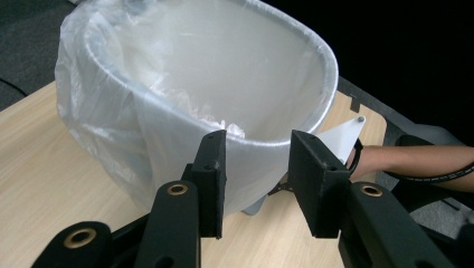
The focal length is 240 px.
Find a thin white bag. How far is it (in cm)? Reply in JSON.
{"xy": [106, 111], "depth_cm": 17.3}
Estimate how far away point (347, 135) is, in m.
0.28
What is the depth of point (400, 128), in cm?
148.9
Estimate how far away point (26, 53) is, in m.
1.27
